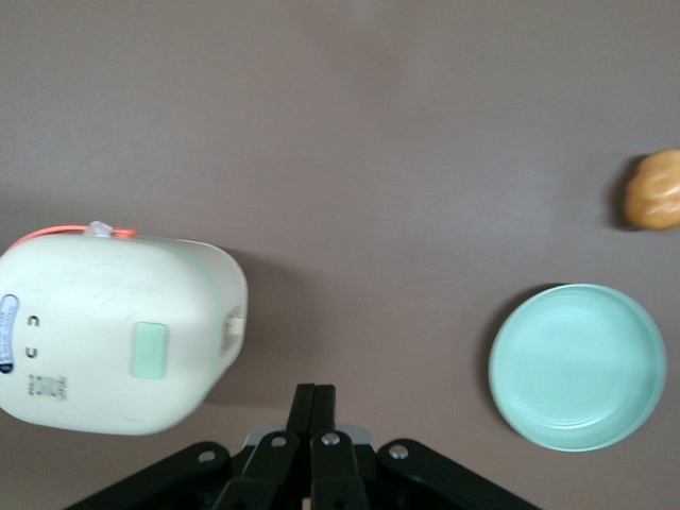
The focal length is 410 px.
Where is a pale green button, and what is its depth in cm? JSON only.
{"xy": [150, 344], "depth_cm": 31.5}
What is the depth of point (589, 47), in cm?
47.5
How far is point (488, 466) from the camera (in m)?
0.50
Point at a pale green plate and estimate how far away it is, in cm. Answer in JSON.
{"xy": [577, 363], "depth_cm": 48.4}
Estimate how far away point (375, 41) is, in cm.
47.8
